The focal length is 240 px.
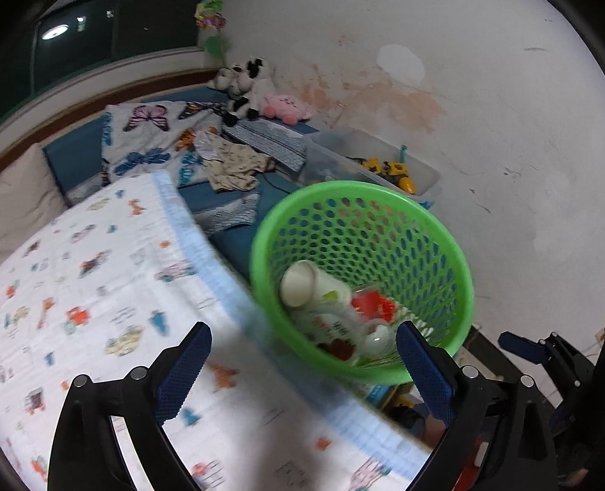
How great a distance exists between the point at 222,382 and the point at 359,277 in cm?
34.3

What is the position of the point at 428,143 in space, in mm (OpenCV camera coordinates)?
(450, -371, 703)

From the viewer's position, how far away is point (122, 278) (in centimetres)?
22.0

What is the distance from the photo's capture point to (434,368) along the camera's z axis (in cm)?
7.0

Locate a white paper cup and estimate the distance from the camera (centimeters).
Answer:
(310, 285), 30.3 centimeters

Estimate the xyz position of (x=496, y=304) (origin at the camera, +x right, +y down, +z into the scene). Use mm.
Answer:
(809, 232, 715)

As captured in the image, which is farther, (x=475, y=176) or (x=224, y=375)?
(x=475, y=176)

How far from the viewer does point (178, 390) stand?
69mm

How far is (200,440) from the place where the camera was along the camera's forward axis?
0.129 m

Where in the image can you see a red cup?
(373, 304)

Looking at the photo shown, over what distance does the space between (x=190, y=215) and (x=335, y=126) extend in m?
0.856

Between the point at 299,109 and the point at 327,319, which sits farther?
the point at 299,109

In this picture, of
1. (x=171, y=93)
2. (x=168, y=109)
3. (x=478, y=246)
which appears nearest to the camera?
(x=478, y=246)

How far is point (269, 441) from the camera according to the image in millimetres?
140

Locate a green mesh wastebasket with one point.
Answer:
(448, 242)

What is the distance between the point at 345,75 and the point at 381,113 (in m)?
0.228

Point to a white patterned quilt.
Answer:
(91, 285)

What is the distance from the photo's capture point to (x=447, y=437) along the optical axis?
0.038 m

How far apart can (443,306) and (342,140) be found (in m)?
0.812

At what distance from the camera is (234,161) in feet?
3.000

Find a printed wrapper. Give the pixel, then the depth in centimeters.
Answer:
[333, 326], 27.3 centimeters

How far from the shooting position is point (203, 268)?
0.250 m
